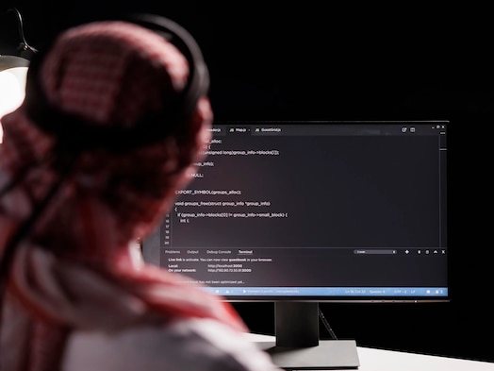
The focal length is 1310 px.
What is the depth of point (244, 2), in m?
2.496
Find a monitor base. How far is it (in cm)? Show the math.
Location: (315, 355)
Opposite edges: (259, 345), (357, 355)
Span in pixels = sqrt((357 - 259)^2 + (355 - 345)^2) = 99 px
Physical span ≈ 16.7 cm
Distance = focal length * physical span / span in pixels = 1310 * 16.7 / 99 = 221.0 cm
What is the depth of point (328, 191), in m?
2.195
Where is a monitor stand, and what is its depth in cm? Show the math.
Location: (306, 341)
Opposite edges: (274, 322), (357, 367)
Span in pixels = sqrt((357 - 274)^2 + (367 - 322)^2) = 94 px
Physical span ≈ 16.3 cm
Distance = focal length * physical span / span in pixels = 1310 * 16.3 / 94 = 227.2 cm
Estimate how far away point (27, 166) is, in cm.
142.6
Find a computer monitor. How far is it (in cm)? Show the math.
Location: (314, 223)
Opposite edges: (144, 248), (444, 206)
Span in pixels = sqrt((444 - 144)^2 + (248 - 206)^2) = 303 px
Physical span ≈ 50.9 cm
Distance = focal length * physical span / span in pixels = 1310 * 50.9 / 303 = 220.1 cm
